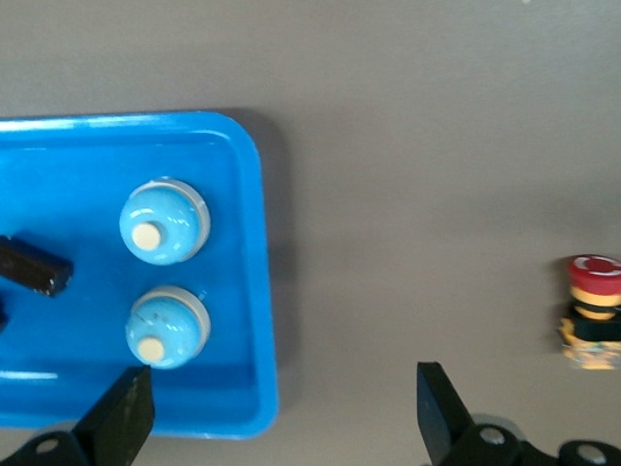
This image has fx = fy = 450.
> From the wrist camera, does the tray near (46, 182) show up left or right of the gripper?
left
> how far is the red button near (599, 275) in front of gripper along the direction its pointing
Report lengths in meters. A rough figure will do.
0.14 meters
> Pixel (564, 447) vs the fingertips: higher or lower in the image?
lower
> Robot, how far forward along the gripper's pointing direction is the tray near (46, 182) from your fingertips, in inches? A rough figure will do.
8 inches
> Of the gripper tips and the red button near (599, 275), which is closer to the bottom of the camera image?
the gripper tips
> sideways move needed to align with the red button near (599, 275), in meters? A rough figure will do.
right by 0.20 meters
